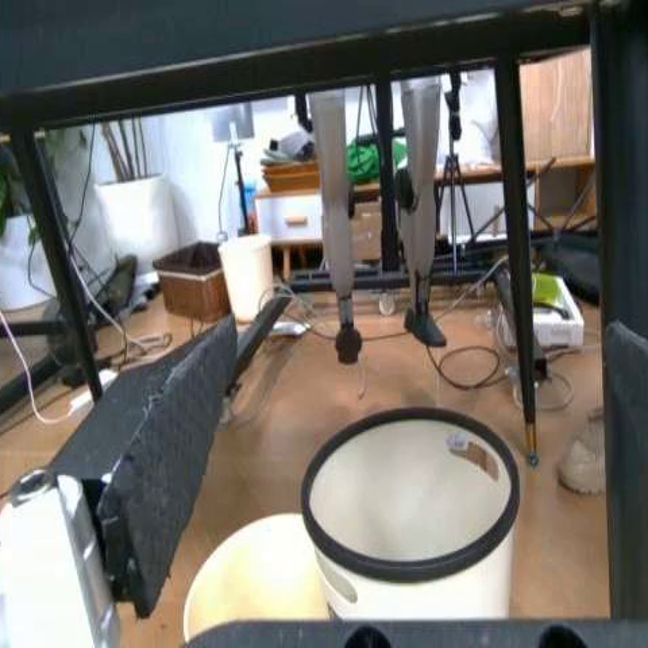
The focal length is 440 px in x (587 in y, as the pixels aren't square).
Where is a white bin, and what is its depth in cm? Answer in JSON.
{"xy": [411, 496], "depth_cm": 58.7}
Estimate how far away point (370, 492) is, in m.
0.57
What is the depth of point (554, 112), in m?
2.07
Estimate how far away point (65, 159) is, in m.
2.73
